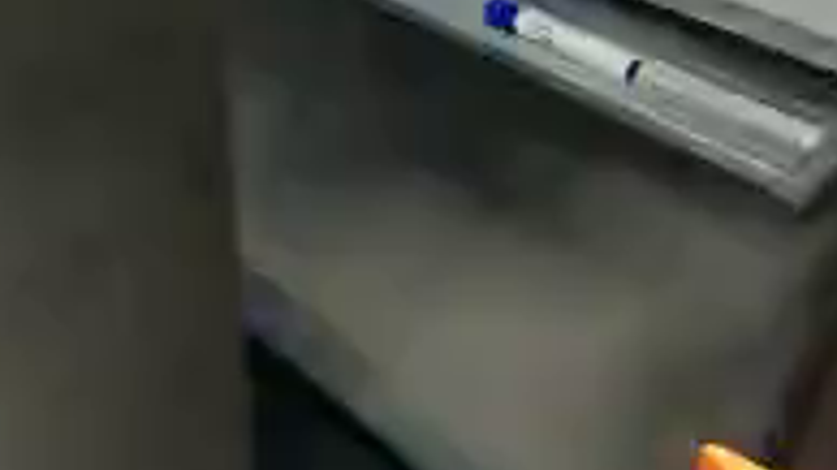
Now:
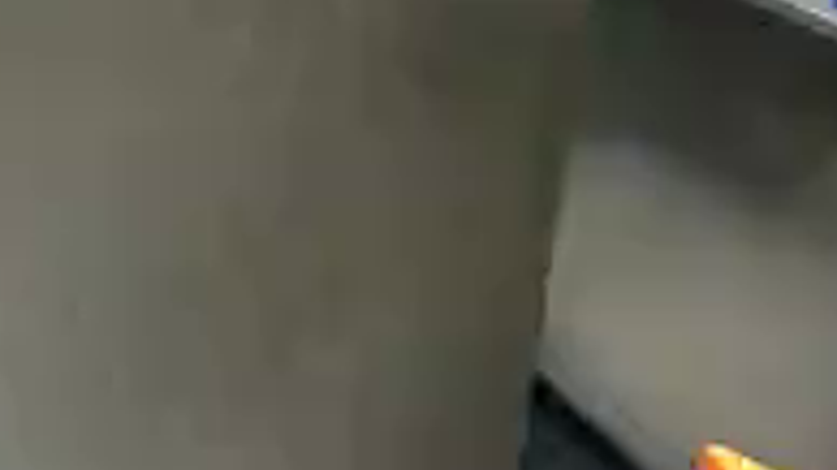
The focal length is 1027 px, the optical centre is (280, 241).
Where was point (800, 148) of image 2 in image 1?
[507, 155]
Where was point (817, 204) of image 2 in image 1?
[527, 204]
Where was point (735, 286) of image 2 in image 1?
[473, 285]
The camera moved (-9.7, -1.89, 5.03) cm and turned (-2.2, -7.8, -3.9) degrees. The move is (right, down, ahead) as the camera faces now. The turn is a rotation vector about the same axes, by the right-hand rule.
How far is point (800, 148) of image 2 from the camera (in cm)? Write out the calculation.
Match in image 1: (507, 155)
Lens distortion: small
With the camera's turn undone = (507, 155) rotated by (2.2, 7.8, 3.9) degrees = (667, 132)
Shift in x = 667 − 800 = -133 px
Pixels from centre = 667 − 280 = 387 px
Depth = (focal length × move right − pixels from centre × move ahead) / shift = (1027 × (-9.7) − 387 × 5.03) / (-133) = (-9961.9 − 1946.61) / (-133) = -11908.51 / (-133) = 89.5 cm
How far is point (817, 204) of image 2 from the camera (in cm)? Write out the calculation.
Match in image 1: (527, 204)
Lens distortion: small
With the camera's turn undone = (527, 204) rotated by (2.2, 7.8, 3.9) degrees = (685, 185)
Shift in x = 685 − 817 = -132 px
Pixels from centre = 685 − 280 = 405 px
Depth = (focal length × move right − pixels from centre × move ahead) / shift = (1027 × (-9.7) − 405 × 5.03) / (-132) = (-9961.9 − 2037.15) / (-132) = -11999.05 / (-132) = 90.9 cm
